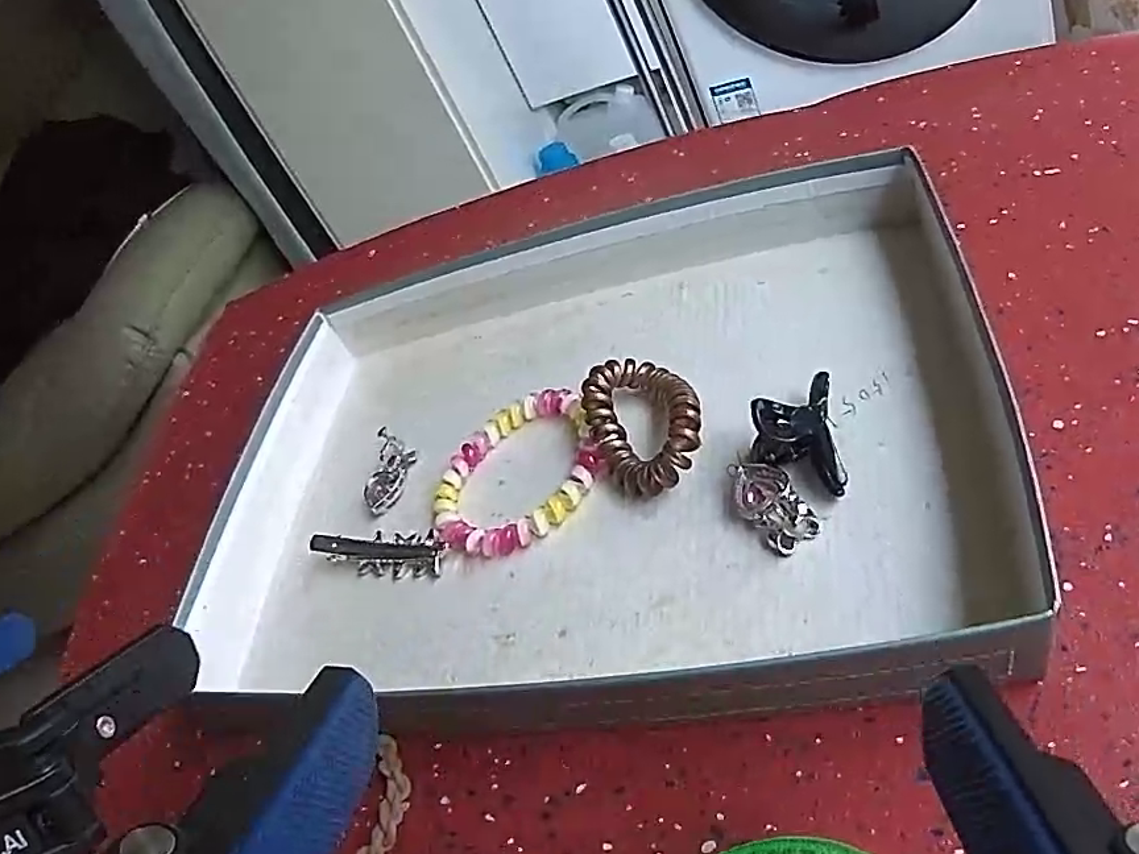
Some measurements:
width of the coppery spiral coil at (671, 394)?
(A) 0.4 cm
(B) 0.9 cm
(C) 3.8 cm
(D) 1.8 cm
C
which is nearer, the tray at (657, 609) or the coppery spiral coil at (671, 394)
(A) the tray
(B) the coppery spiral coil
A
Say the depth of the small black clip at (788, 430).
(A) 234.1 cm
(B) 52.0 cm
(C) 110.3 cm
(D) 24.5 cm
D
